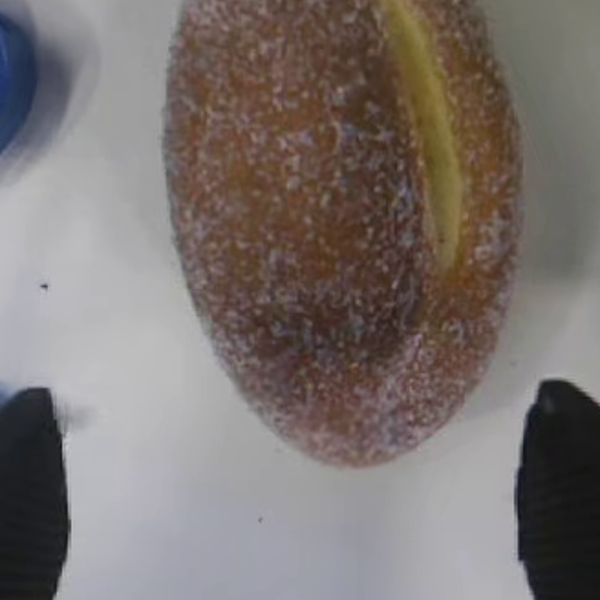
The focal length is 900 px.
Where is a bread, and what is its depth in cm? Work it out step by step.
Location: (346, 165)
Edges: (167, 163), (520, 163)
Size in the image = 520 - 167 = 353 px
Actual size ≈ 5.9 cm
Depth = focal length · actual size / size in the image = 900 · 5.9 / 353 = 15.0 cm
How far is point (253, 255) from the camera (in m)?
0.141
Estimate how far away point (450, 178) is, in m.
0.144
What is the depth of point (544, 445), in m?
0.108
